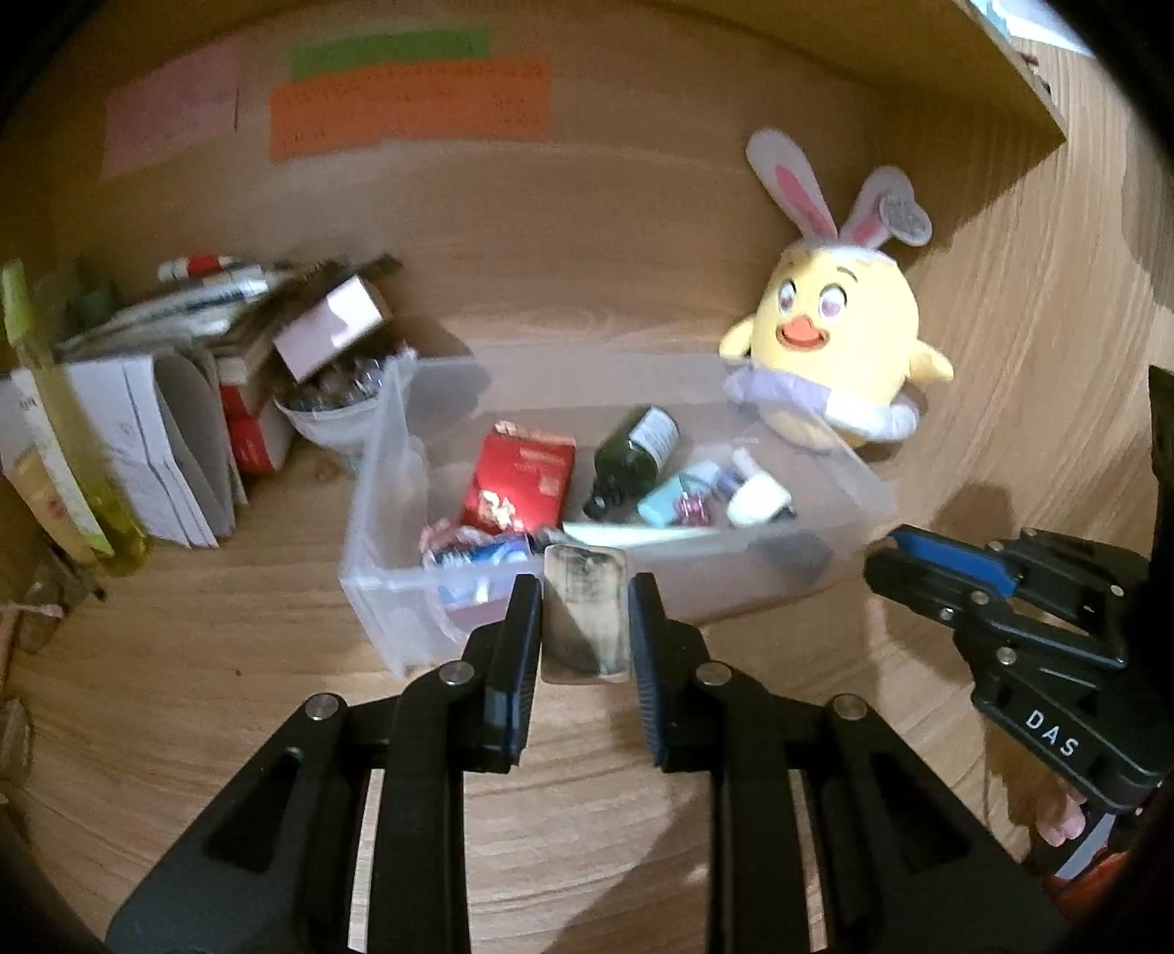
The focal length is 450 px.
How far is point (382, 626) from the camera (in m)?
0.154
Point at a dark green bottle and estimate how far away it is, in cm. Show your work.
Position in the image: (633, 455)
Edge pixels: (602, 443), (653, 487)
Size in the image = sqrt((653 - 602)^2 + (487 - 443)^2) = 67 px
Real size ≈ 4.1 cm
Depth = focal length * real size / size in the image = 450 * 4.1 / 67 = 27.5 cm
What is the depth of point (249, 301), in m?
0.183
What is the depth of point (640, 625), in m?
0.098
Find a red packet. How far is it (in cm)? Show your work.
Position in the image: (519, 481)
Edge pixels: (475, 470), (565, 493)
Size in the image = sqrt((565 - 475)^2 + (493 - 470)^2) = 93 px
Real size ≈ 5.6 cm
Depth = focal length * real size / size in the image = 450 * 5.6 / 93 = 27.1 cm
